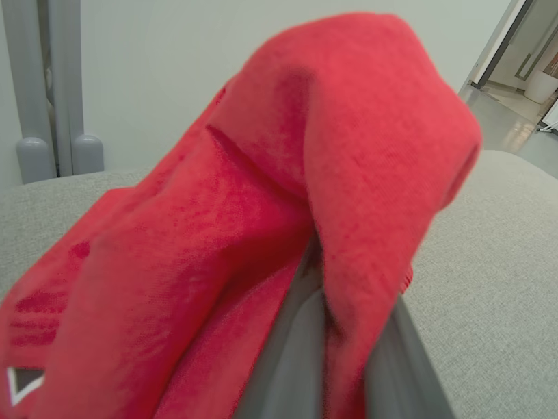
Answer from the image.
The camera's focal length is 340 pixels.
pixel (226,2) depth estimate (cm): 51.2
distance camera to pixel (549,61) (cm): 344.2
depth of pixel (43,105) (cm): 50.9
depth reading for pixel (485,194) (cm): 52.2
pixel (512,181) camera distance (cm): 60.8
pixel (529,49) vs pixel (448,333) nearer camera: pixel (448,333)
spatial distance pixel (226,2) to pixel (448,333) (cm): 53.5
